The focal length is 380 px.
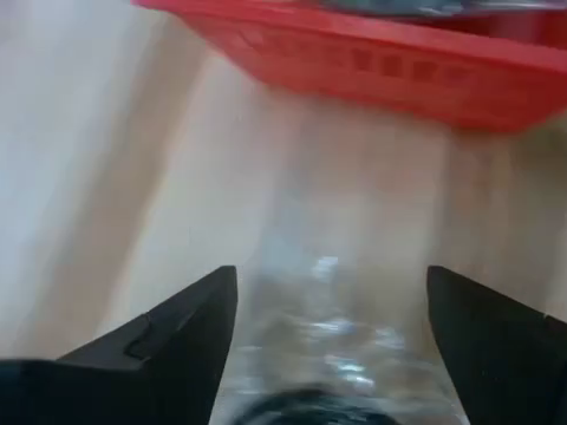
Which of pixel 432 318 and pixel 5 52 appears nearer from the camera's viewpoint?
pixel 432 318

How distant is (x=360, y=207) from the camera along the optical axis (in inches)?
4.91

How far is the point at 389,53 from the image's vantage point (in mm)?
79

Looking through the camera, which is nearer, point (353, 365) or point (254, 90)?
point (353, 365)

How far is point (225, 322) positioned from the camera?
0.09 metres

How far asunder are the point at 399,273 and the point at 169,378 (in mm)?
77

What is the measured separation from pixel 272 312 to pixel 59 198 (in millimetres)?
97

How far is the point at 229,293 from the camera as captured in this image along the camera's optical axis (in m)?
0.10

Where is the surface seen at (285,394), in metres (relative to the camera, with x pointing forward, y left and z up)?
(0.116, -0.001, -0.056)

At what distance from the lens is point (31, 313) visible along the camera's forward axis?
145 millimetres

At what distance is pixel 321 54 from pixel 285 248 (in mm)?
62

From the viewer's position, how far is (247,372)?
0.396ft

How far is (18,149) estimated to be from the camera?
0.538 ft

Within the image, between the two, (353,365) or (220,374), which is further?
(353,365)

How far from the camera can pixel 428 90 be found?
0.10 meters

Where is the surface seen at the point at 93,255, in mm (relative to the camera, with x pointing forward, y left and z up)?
(144, 70, -16)
